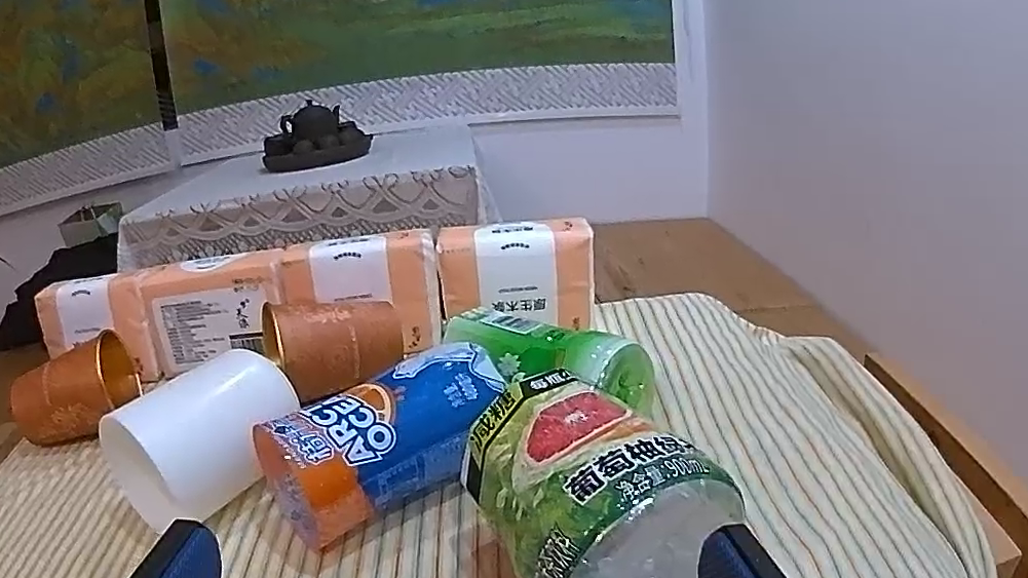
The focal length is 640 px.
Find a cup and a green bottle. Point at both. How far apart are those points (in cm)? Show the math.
Cup: pixel (63, 396), depth ≈ 37.1 cm
Green bottle: pixel (525, 345), depth ≈ 34.6 cm
Gap in the image plane ≈ 30.7 cm
Depth gap = 37.1 - 34.6 = 2.5 cm
Straight-line distance = √(gap in the image plane² + depth gap²) = √(30.7² + 2.5²) = 30.8 cm
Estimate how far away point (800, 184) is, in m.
1.233
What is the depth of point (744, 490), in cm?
30.6
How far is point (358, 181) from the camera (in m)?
1.090
